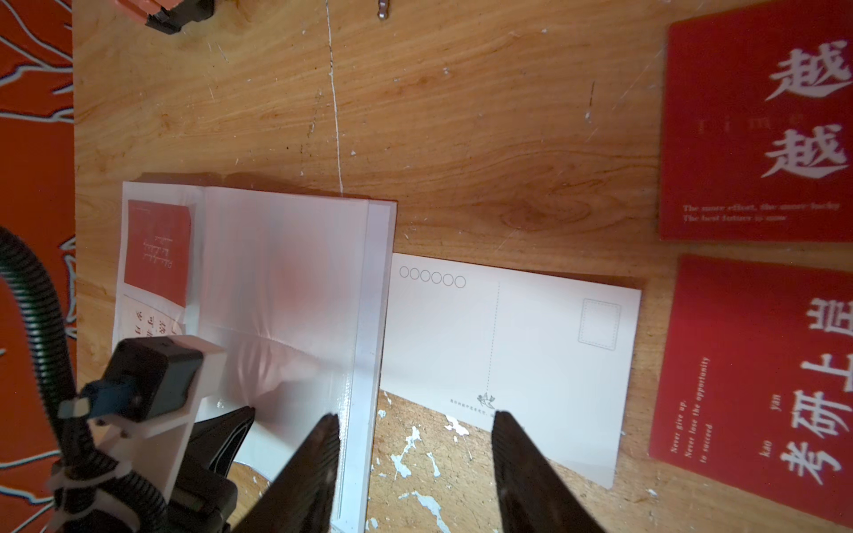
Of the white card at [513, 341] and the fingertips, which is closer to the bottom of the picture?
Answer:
the fingertips
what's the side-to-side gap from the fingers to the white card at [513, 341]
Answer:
right 5.4 cm
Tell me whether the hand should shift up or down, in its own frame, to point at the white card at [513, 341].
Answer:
down
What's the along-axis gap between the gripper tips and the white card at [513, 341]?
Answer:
7.3 cm
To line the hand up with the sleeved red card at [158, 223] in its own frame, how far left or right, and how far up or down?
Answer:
left 28.5 cm and down 2.3 cm
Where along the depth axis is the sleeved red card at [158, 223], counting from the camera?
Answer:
32.4 cm
